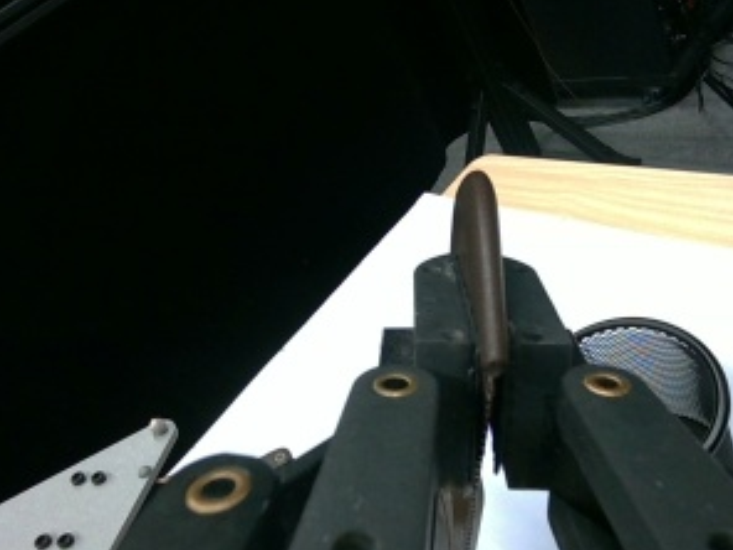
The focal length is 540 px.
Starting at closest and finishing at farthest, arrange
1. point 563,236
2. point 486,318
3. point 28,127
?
1. point 486,318
2. point 563,236
3. point 28,127

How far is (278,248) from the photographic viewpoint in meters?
1.35

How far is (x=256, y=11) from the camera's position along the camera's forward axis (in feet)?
3.96

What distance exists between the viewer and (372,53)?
1.43 metres

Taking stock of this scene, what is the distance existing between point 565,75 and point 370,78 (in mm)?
623

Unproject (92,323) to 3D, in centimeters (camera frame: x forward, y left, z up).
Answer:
(110.9, 52.8, -9.3)

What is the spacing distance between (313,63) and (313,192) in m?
0.31

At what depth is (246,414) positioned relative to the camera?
537 millimetres

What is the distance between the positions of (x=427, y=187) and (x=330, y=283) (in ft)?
1.47

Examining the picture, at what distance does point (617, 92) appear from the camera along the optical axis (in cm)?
155.4

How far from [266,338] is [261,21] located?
738mm

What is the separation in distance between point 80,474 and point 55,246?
0.98 metres

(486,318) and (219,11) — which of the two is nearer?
(486,318)

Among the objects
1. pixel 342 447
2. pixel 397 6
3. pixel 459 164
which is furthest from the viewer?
pixel 459 164

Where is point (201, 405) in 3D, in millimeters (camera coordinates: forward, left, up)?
(1289, 374, -299)

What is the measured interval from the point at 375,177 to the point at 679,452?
4.869 ft

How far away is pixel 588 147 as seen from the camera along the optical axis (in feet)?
4.72

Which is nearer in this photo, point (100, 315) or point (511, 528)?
point (511, 528)

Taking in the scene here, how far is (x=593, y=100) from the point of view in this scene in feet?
5.28

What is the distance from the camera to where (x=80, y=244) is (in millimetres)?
1072

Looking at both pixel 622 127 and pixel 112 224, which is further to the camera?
pixel 622 127

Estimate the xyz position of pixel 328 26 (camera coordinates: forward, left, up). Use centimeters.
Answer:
(132.9, 9.2, 61.3)

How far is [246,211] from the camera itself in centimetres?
127.7
